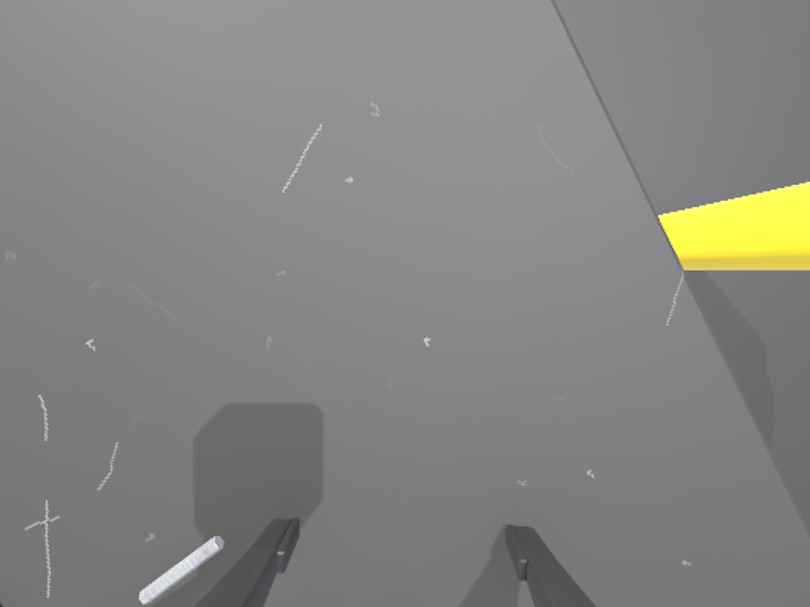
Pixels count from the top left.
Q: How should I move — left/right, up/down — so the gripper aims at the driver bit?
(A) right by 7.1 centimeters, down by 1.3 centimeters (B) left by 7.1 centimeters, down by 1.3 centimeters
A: (B) left by 7.1 centimeters, down by 1.3 centimeters
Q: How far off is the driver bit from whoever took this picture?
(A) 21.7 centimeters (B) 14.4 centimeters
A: (B) 14.4 centimeters
